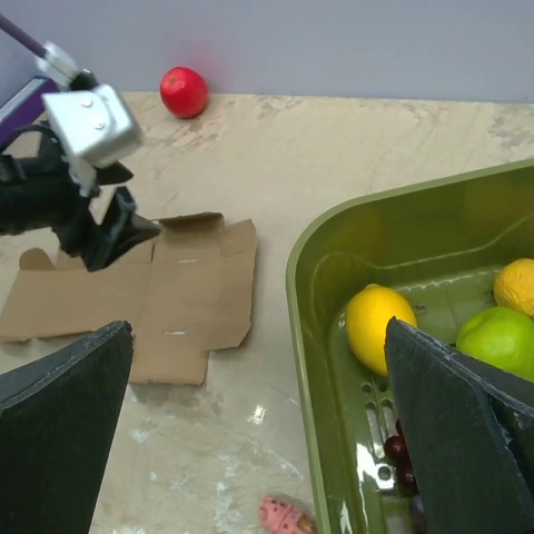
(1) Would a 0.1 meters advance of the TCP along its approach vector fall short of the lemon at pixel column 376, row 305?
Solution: yep
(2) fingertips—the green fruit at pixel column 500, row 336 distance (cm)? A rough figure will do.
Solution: 29 centimeters
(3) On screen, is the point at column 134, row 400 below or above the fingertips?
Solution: below
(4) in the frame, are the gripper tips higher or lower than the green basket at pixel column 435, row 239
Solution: lower
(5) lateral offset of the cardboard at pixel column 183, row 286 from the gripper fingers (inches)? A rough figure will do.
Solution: 4 inches to the left
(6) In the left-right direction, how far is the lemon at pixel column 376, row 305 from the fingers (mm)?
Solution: 108 millimeters to the right
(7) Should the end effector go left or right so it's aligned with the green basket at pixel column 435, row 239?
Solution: right
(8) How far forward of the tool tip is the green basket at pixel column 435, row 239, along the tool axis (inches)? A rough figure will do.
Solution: 8 inches
